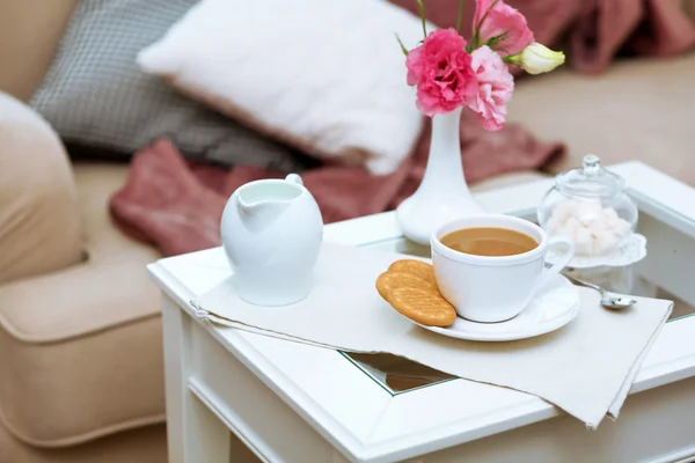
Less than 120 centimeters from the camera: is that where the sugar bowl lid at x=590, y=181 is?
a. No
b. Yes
a
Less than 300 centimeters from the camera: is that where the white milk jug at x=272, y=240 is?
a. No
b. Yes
b
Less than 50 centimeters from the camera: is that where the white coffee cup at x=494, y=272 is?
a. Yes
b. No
b
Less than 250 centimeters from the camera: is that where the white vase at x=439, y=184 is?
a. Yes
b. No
a
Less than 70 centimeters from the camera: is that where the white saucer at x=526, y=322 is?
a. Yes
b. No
b
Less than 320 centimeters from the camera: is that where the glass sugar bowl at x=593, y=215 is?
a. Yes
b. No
a
